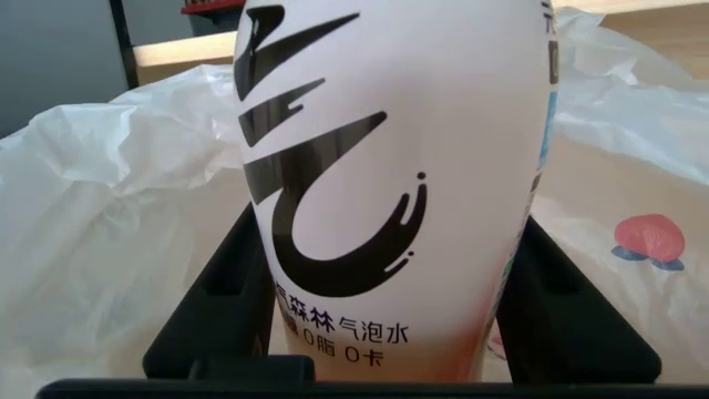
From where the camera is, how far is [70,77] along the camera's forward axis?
34.9cm

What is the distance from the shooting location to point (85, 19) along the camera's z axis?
1.106 feet

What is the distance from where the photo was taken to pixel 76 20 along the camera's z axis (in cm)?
33.8

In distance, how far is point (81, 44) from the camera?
1.122 ft

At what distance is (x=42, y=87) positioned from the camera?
355 millimetres

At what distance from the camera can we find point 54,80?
352 mm

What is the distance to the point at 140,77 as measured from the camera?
357 millimetres

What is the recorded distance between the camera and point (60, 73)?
350mm

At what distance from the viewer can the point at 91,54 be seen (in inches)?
13.49
